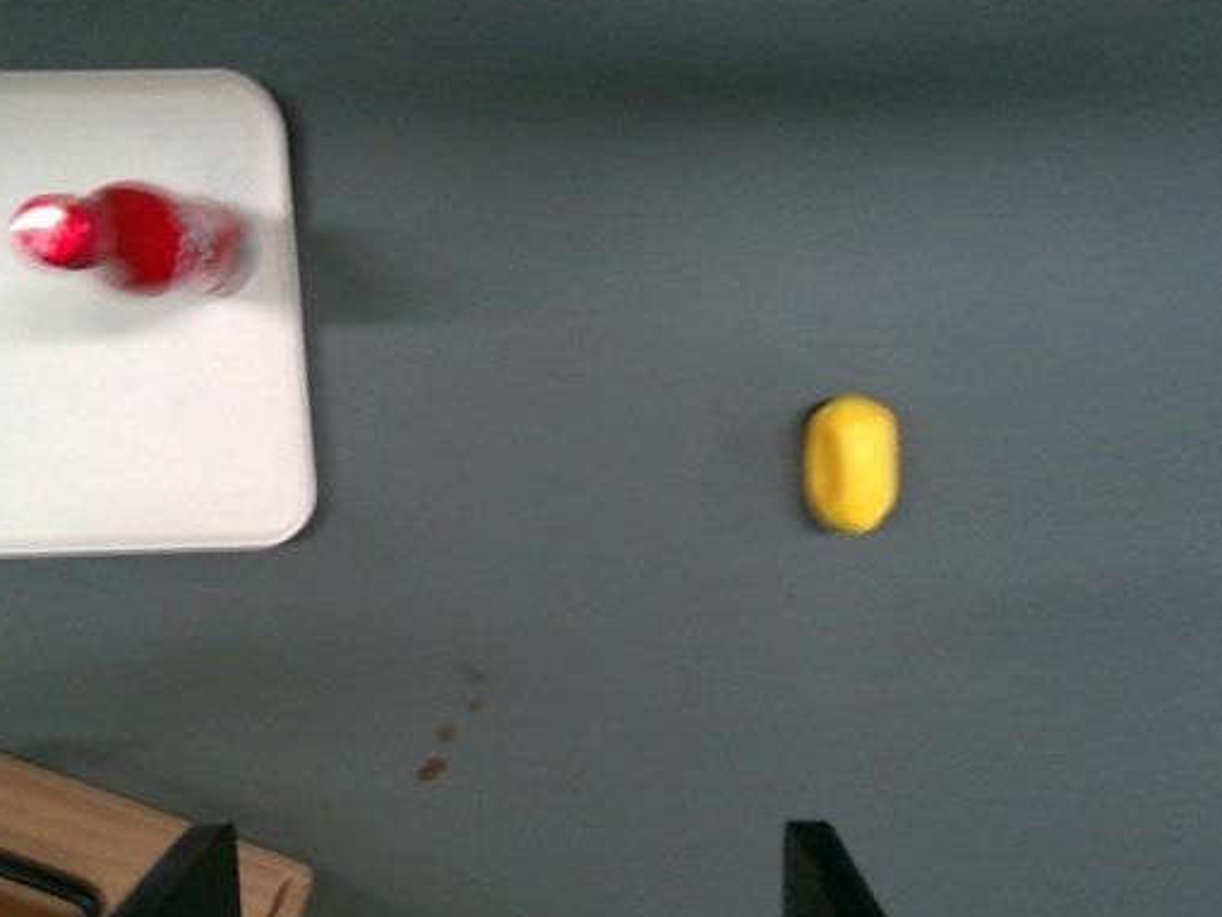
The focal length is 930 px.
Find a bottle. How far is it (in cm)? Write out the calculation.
Position in the image: (150, 238)
Opposite edges: (117, 286), (143, 186)
Span in the image = sqrt((143 - 117)**2 + (286 - 186)**2) = 103 px
True span ~ 4.5 cm
Depth = focal length * true span / span in the image = 930 * 4.5 / 103 = 40.6 cm
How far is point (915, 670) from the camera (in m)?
0.617
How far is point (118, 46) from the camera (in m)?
0.499
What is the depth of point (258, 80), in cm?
50.6
